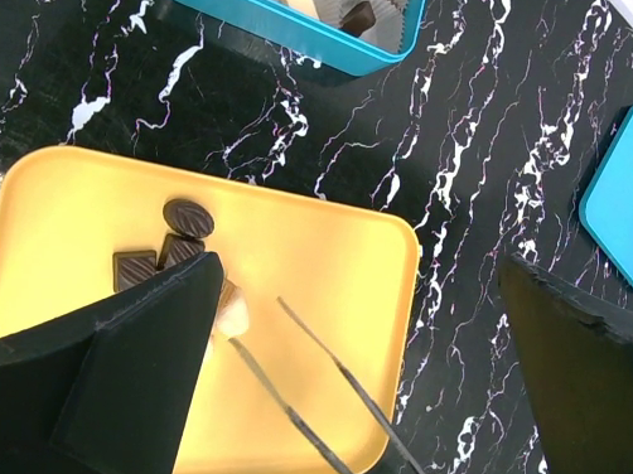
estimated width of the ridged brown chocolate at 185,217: 0.9 in
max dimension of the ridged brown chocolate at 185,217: 1.3 in
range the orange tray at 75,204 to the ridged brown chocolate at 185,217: 2.7 in
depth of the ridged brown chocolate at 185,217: 13.2 in
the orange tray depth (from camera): 12.3 in
